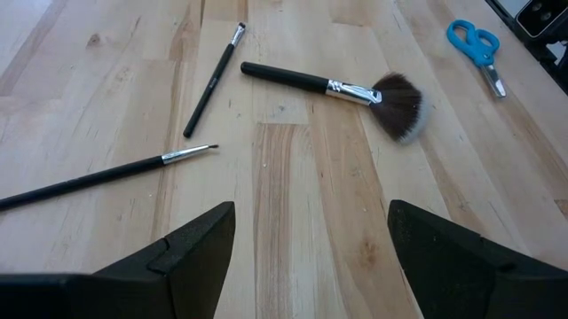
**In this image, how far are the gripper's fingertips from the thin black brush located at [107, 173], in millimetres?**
Roughly 128 mm

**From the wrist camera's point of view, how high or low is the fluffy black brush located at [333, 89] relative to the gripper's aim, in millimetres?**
Up by 33 mm

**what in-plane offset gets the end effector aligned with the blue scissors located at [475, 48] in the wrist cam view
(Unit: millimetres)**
Right by 185 mm, up by 66 mm

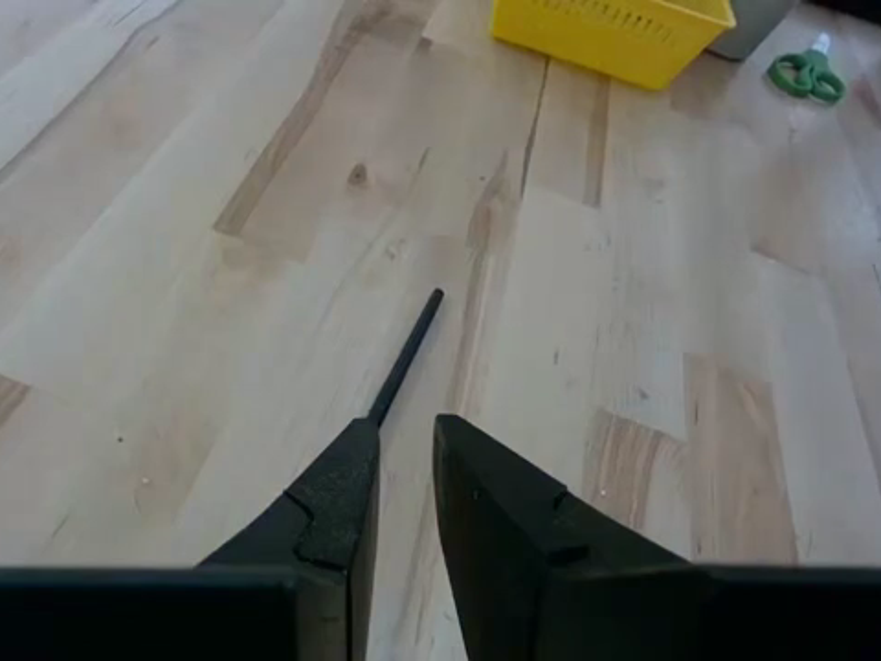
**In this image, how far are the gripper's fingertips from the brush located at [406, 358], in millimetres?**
Roughly 126 mm

